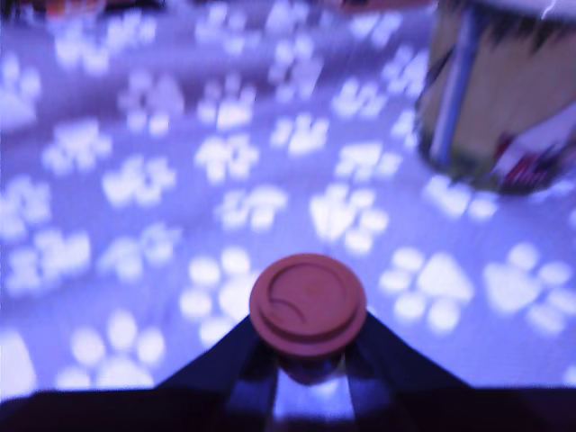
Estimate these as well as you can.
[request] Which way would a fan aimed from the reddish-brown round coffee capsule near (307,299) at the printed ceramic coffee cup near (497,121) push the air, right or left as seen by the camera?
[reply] right
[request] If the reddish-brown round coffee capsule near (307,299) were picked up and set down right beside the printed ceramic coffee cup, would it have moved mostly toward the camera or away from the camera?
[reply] away from the camera
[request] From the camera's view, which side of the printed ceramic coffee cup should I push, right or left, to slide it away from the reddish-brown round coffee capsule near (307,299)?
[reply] left
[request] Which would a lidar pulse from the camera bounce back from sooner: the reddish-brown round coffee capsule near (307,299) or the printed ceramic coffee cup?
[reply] the reddish-brown round coffee capsule
